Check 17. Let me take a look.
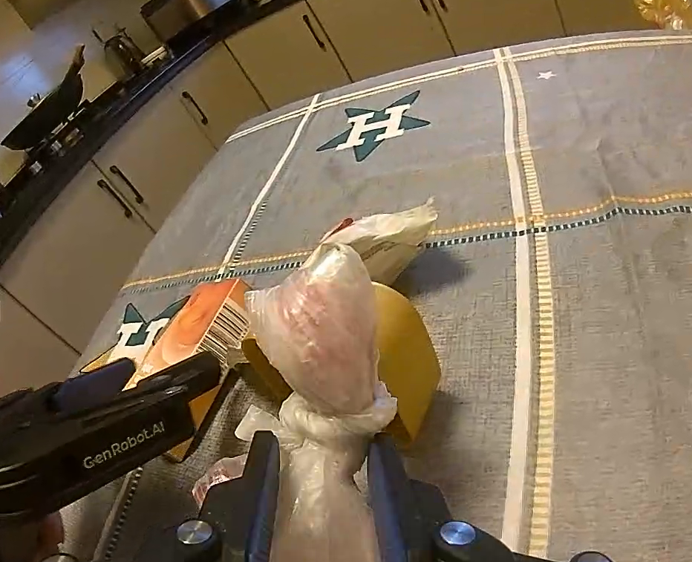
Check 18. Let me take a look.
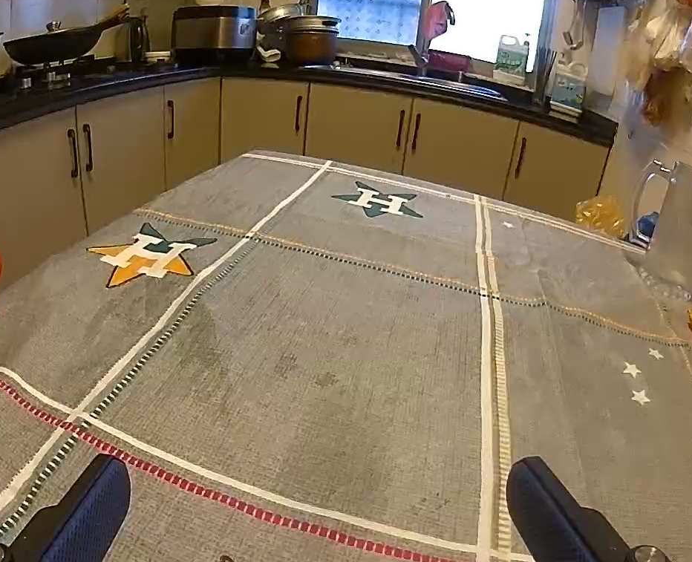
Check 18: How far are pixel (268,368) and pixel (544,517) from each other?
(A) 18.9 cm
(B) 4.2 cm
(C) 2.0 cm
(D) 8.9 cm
A
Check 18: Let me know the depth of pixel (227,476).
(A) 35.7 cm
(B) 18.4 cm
B
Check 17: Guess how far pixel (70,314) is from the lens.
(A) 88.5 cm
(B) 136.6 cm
A
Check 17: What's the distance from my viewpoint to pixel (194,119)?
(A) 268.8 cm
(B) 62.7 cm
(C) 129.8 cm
C
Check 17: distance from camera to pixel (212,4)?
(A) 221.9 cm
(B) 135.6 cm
B
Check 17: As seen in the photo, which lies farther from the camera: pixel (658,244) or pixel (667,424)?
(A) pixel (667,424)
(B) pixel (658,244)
B
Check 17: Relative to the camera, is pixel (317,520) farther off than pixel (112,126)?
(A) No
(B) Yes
A
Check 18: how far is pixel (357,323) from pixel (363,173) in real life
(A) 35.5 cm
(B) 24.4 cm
A
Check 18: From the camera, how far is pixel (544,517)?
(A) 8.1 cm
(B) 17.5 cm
A
